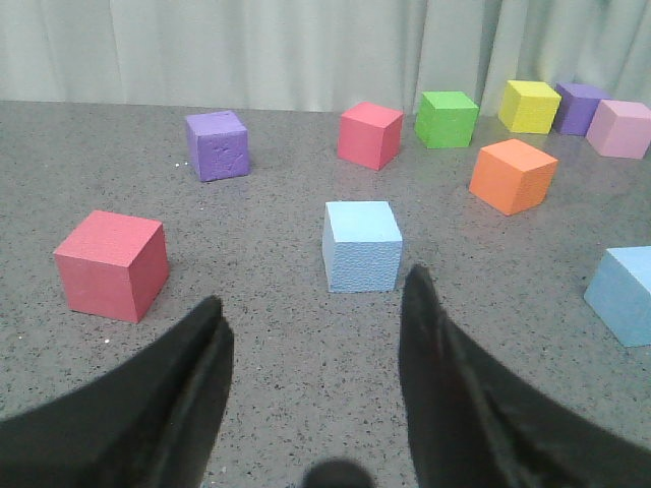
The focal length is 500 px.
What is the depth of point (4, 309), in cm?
40.3
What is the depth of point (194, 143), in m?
0.56
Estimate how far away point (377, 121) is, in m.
0.61
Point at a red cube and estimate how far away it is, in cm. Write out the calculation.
Location: (110, 264)
Opposite edges: (54, 256), (168, 275)
Apparent span = √((168 − 54)² + (275 − 256)²) = 116 px
Real span ≈ 9.1 cm
Depth = focal length × real span ÷ apparent span = 500 × 9.1 ÷ 116 = 39.2 cm
